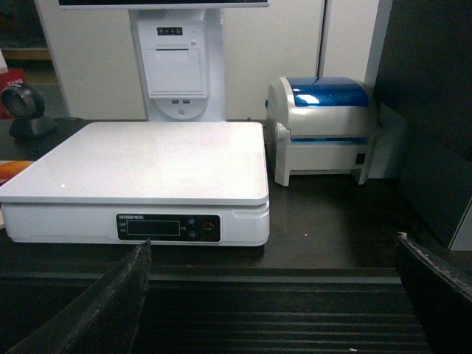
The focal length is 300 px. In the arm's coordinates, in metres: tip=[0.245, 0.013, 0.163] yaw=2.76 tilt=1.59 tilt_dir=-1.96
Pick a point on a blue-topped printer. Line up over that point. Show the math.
Blue-topped printer: at (324, 129)
Going straight down, the gripper lands: below the picture
Gap right in the picture ≈ 0.127 m
Gap up in the picture ≈ 0.406 m
Picture right, in the arm's axes = (cos(yaw), sin(yaw)) = (cos(2.76), sin(2.76)) = (-0.928, 0.372)
Picture up, in the arm's axes = (-sin(yaw), cos(yaw)) = (-0.372, -0.928)
Move = gap right × picture right + gap up × picture up = 0.127 × (-0.928, 0.372) + 0.406 × (-0.372, -0.928) = (-0.269, -0.330) m
Goal = tip + move = (0.245, 0.013) + (-0.269, -0.330) = (-0.024, -0.317) m
Distance to move = √((-0.269)² + (-0.330)²) = 0.426 m
Lined up before the move (within 0.02 m)? 0.426 ≥ 0.02, so no
